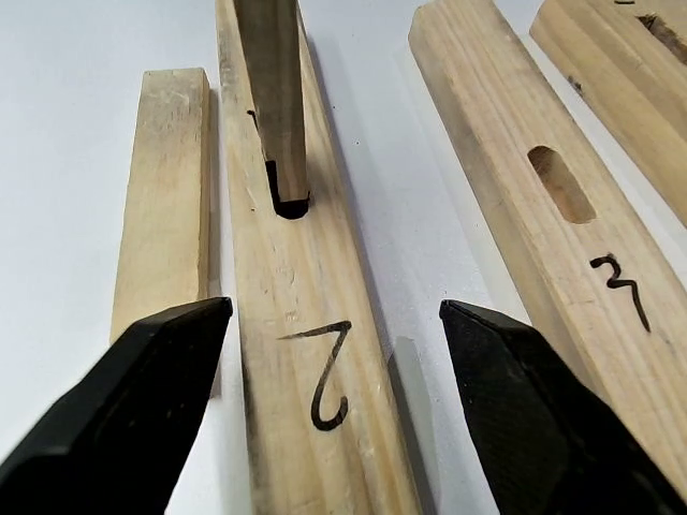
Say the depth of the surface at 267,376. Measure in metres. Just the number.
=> 0.089
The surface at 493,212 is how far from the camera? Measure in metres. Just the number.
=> 0.126
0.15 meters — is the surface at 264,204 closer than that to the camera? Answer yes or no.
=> yes
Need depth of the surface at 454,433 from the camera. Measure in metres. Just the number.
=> 0.101
